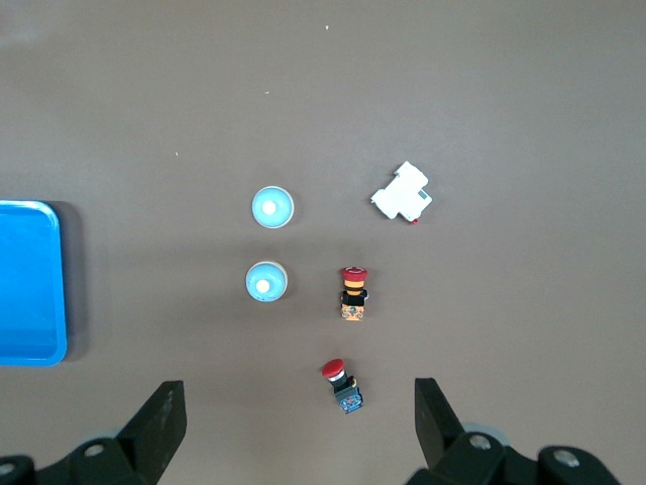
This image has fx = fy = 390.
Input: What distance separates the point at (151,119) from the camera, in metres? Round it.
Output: approximately 0.60 m
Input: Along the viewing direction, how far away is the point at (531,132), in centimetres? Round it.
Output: approximately 57 cm
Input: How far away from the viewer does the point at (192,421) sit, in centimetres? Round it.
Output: approximately 65 cm
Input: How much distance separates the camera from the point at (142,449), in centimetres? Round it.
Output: approximately 12 cm
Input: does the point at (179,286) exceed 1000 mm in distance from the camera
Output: no
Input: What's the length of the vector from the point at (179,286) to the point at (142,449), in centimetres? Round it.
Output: approximately 54 cm
